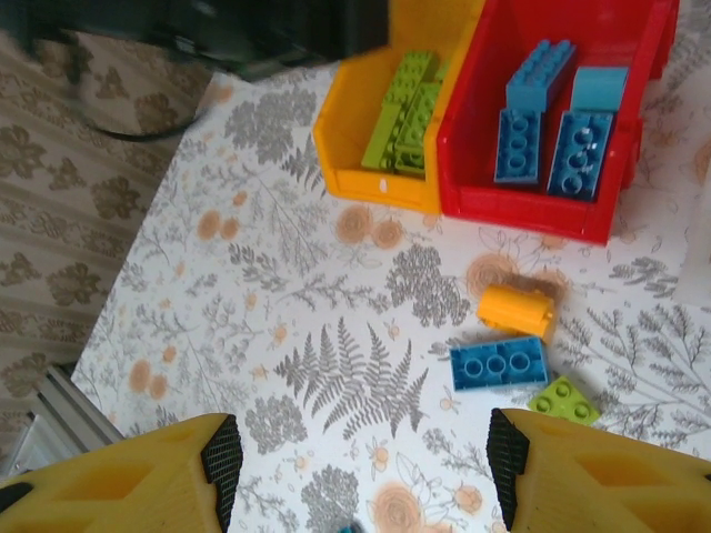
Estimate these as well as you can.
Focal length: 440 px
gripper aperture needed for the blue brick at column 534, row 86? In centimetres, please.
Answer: Approximately 3.5 centimetres.
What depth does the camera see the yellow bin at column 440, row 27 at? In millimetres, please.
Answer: Approximately 383 millimetres.
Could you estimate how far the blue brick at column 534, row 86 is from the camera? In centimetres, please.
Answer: Approximately 32.1 centimetres.
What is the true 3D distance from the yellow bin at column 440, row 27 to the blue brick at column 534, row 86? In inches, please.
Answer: Approximately 4.5 inches.
